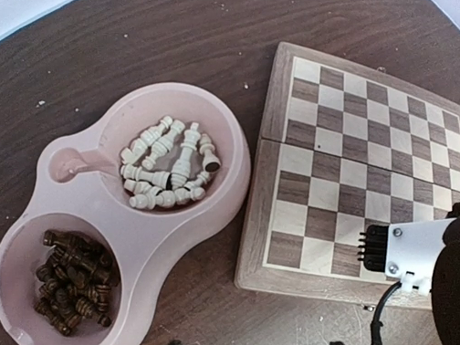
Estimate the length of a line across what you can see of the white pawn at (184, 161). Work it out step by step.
Physical span ≈ 6.7 cm
Edges: (175, 189), (197, 123)
Apparent span = √((197 − 175)² + (189 − 123)²) = 70 px
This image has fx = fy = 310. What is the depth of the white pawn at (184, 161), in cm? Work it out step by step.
Distance = focal length × physical span ÷ apparent span = 310 × 6.7 ÷ 70 = 29.7 cm
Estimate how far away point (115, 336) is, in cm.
20.5
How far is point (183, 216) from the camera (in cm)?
24.0
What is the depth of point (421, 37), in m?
0.44
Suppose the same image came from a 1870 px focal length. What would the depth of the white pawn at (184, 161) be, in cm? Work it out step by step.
Distance = focal length × physical span ÷ apparent span = 1870 × 6.7 ÷ 70 = 179.0 cm
